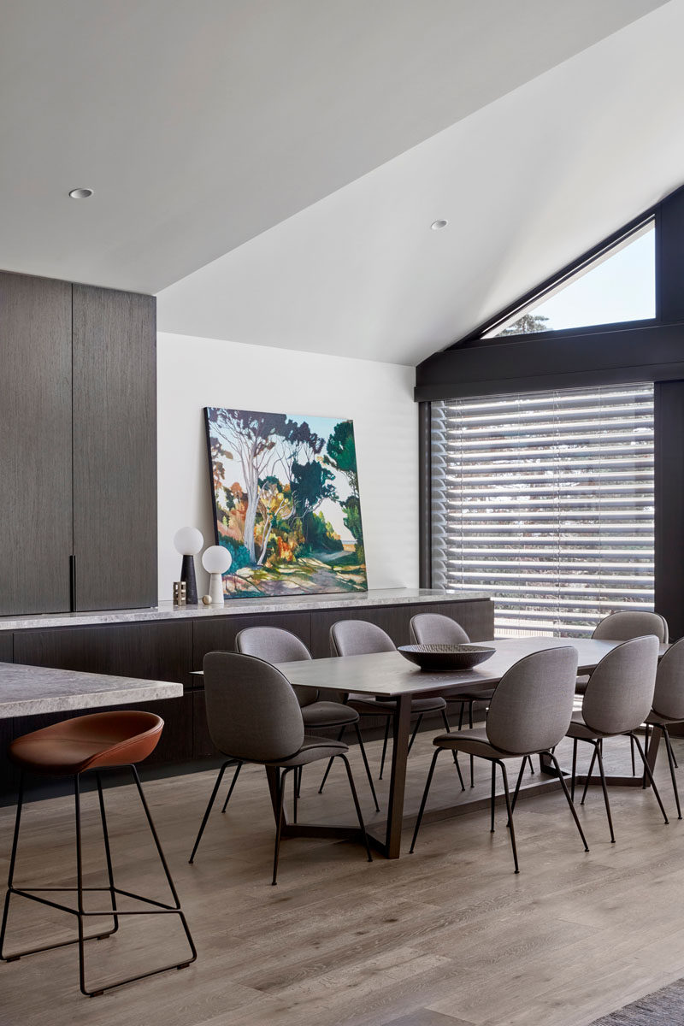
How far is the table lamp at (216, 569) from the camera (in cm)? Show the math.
Opposite edges: (219, 545), (208, 603)
True size ≈ 36.6 cm
Size in the image = √((219 - 208)² + (603 - 545)²) = 59 px
Focal length ≈ 1060 px
Depth = focal length · true size / size in the image = 1060 · 36.6 / 59 = 657.6 cm
